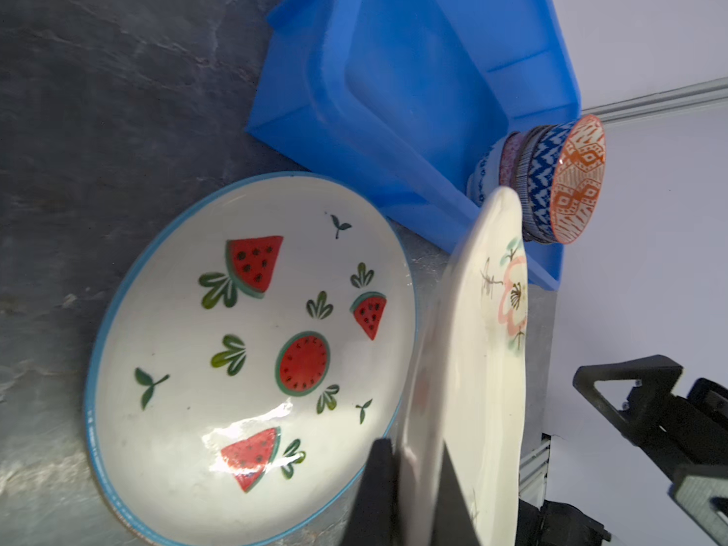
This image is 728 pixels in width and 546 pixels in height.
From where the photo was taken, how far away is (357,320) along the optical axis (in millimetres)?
251

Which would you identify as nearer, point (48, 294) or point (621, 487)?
point (48, 294)

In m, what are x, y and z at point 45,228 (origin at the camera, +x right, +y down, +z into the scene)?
(-0.134, -0.018, 0.157)

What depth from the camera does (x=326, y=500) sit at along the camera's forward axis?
0.23m

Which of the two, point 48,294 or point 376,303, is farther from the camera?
point 376,303

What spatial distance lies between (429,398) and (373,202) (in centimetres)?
19.1

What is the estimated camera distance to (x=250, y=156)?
0.21 metres

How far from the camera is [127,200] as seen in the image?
6.89 inches

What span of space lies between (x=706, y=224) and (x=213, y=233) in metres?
0.85

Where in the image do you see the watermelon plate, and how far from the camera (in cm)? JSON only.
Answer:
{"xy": [251, 357], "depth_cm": 19.7}

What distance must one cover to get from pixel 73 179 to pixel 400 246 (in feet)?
0.60

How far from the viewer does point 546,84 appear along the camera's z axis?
0.38m

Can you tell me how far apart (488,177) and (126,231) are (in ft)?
0.98

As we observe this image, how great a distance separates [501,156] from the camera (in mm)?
323

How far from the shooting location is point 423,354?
0.09 metres

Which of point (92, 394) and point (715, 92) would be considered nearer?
point (92, 394)

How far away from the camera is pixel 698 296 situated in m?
0.57

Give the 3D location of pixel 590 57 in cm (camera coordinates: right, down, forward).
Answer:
(45.6, -40.5, 61.3)
